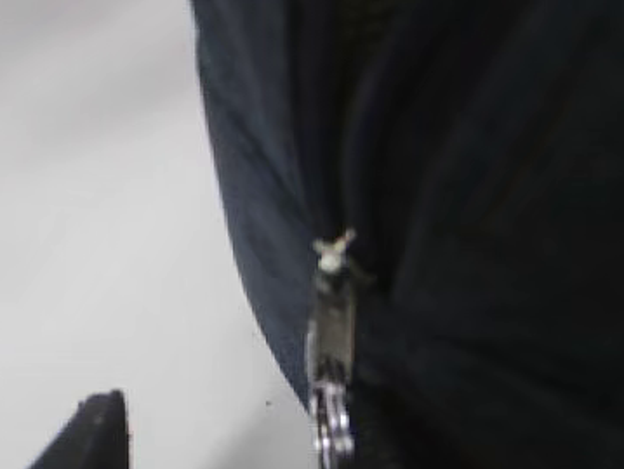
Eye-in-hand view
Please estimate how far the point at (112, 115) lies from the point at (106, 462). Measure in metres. 0.160 m
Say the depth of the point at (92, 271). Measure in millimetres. 208 mm
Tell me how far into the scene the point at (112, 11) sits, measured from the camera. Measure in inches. 10.9 in
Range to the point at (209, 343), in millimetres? 192 mm
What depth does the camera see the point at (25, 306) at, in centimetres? 20.2 cm
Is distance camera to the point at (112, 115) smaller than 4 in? no
